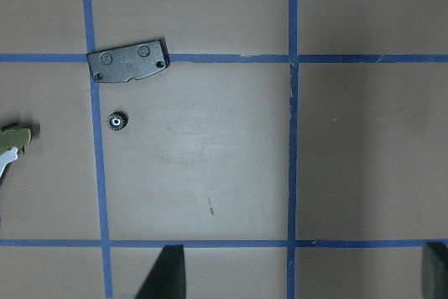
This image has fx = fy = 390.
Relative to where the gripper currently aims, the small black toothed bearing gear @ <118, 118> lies 0.198 m to the left and 0.014 m up.
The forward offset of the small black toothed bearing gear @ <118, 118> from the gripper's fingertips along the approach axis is 0.310 m.
